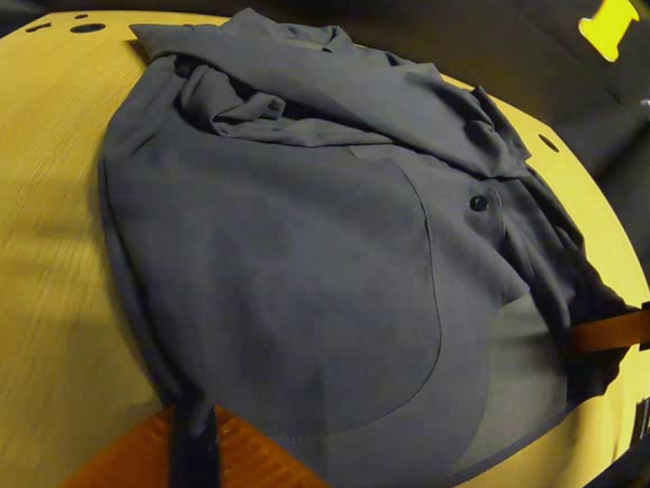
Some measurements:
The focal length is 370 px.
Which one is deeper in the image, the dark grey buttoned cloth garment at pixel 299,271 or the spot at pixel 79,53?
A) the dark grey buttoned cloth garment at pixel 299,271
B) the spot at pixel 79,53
B) the spot at pixel 79,53
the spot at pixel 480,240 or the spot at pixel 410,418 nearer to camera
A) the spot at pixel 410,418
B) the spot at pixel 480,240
A) the spot at pixel 410,418
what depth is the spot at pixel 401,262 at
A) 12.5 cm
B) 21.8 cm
B) 21.8 cm
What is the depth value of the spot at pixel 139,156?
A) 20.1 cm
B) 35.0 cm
A) 20.1 cm
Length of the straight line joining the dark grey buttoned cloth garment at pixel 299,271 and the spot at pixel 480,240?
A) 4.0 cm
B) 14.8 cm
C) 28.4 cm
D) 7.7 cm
B) 14.8 cm
